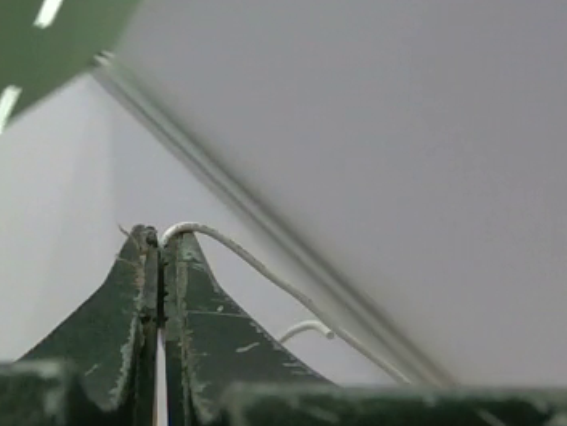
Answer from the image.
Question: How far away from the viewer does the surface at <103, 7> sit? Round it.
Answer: 58 inches

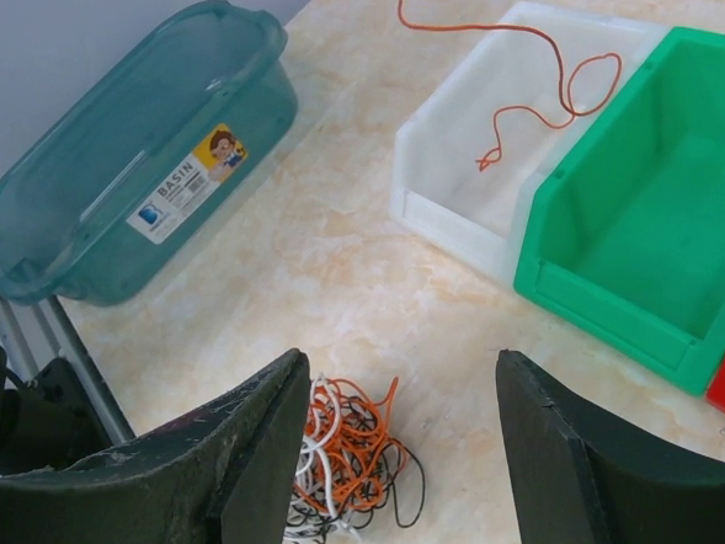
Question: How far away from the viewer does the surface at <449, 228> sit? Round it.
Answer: 14 inches

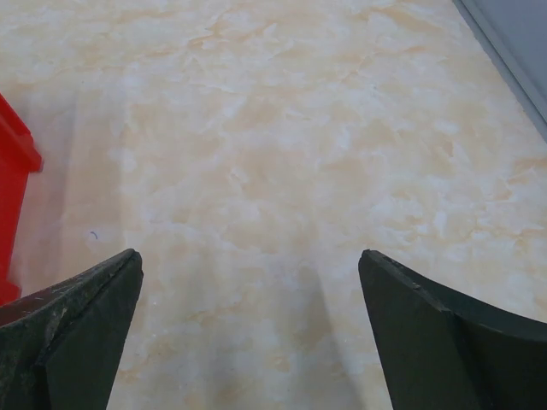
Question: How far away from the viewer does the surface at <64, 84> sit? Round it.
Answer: 11 inches

